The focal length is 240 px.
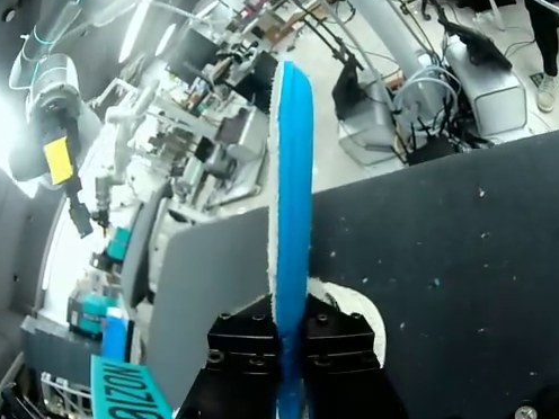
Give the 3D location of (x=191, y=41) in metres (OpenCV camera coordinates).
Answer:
(-0.772, -1.430, 1.556)

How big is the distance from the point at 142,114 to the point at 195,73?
2.156 ft

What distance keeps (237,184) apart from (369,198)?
1.903m

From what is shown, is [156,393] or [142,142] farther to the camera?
[142,142]

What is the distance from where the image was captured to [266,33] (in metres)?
3.536

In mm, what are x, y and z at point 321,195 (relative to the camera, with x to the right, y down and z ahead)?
(42, -14, 233)

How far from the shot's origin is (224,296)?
291mm

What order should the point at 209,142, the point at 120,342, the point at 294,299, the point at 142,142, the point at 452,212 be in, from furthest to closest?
the point at 142,142, the point at 209,142, the point at 120,342, the point at 452,212, the point at 294,299

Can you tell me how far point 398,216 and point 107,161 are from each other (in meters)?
1.489

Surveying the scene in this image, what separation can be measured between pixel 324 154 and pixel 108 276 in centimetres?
454.0

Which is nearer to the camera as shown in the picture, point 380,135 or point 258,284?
point 258,284

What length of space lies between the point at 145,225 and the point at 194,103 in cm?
139.7

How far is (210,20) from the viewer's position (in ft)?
11.980

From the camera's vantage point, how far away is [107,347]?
0.912 m

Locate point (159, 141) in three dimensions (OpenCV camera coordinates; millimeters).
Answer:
(-1824, -1026, 3182)

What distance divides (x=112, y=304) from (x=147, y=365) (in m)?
1.419

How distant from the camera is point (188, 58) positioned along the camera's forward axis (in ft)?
5.546

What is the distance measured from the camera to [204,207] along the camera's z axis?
2589 millimetres

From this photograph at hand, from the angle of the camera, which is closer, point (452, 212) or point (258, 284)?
point (452, 212)

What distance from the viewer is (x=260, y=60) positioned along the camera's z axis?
177.7 cm

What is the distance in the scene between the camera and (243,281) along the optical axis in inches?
10.74

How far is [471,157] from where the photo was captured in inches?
5.02

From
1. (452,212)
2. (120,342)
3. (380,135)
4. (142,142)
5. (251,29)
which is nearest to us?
(452,212)
